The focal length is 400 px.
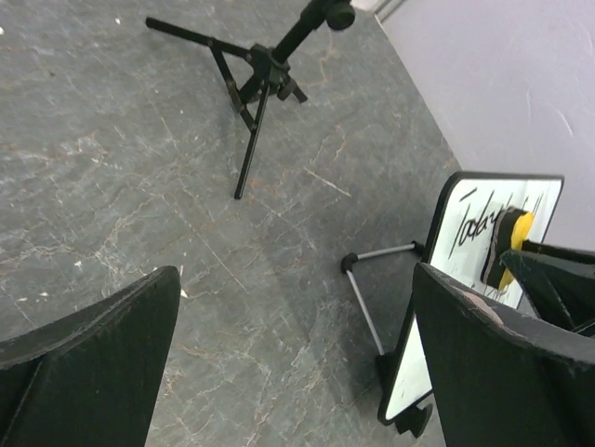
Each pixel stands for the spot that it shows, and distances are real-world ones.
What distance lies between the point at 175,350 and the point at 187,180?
0.442 ft

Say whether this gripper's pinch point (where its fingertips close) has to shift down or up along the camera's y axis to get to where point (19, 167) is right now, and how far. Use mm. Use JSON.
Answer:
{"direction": "up", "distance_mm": 54}

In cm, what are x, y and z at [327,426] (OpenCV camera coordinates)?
(2.4, 16.0, 31.4)

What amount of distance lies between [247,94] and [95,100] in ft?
0.439

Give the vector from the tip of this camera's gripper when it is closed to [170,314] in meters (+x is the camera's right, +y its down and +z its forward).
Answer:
(-0.042, 0.012, -0.013)

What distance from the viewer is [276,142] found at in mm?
418

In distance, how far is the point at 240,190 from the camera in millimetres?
349

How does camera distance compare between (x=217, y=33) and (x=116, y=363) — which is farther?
(x=217, y=33)

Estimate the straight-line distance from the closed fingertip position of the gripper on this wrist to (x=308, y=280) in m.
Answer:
0.219

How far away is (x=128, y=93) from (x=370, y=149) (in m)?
0.312

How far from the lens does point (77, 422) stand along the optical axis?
79 millimetres

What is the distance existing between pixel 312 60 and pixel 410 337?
1.259 feet

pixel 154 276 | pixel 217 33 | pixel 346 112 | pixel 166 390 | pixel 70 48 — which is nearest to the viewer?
pixel 154 276

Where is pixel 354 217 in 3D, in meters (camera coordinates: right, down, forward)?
(0.064, -0.007, 0.449)

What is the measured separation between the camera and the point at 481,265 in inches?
13.61

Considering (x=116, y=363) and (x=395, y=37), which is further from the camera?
(x=395, y=37)

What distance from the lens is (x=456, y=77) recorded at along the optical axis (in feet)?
2.375

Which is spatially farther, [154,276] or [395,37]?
[395,37]

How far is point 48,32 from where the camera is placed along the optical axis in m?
0.305

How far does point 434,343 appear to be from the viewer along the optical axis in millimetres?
123

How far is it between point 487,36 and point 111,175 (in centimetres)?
66.6

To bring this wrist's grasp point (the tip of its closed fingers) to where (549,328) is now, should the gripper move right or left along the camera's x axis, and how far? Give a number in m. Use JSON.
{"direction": "right", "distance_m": 0.056}

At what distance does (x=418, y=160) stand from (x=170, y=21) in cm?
39.3

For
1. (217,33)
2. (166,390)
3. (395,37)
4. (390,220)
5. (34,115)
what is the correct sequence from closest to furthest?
(166,390), (34,115), (217,33), (390,220), (395,37)

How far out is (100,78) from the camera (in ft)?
1.038

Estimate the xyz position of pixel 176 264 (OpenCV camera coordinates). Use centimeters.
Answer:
(-8.8, 2.9, 29.1)

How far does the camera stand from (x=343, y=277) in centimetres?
39.7
